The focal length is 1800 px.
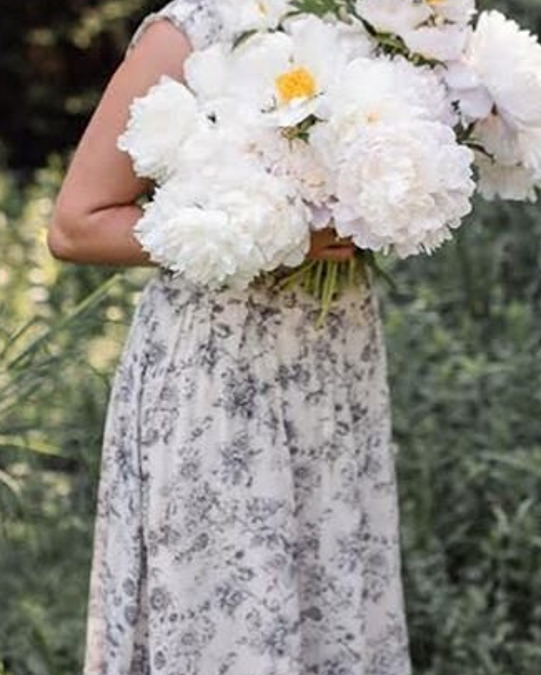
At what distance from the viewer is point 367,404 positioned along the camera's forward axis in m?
2.85

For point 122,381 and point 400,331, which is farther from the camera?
point 400,331

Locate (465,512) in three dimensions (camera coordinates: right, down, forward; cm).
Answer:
(46, 42, 427)

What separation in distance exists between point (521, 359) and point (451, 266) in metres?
0.64

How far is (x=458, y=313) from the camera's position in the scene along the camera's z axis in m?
4.87

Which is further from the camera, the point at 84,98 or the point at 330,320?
the point at 84,98

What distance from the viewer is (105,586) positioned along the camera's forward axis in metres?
2.85

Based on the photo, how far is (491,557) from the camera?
13.6ft

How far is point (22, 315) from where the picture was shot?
250 inches

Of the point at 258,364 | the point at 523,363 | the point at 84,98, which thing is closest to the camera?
the point at 258,364

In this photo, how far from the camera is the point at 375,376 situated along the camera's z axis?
9.40ft

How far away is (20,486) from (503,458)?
1400 mm

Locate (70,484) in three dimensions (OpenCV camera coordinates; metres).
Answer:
(-0.54, 0.40, 4.93)

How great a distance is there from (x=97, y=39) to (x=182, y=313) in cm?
632

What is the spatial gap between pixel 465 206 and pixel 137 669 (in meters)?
0.90

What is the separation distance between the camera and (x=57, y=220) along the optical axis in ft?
9.05

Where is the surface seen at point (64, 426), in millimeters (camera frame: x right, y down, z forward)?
(-569, 246, 5011)

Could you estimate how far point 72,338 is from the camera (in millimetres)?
3504

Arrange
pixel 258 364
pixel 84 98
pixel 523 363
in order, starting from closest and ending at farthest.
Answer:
pixel 258 364
pixel 523 363
pixel 84 98

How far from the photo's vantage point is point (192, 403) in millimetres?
2679

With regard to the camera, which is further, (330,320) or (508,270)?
(508,270)

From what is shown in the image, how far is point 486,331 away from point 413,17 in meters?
2.34

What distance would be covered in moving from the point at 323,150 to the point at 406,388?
7.02 ft
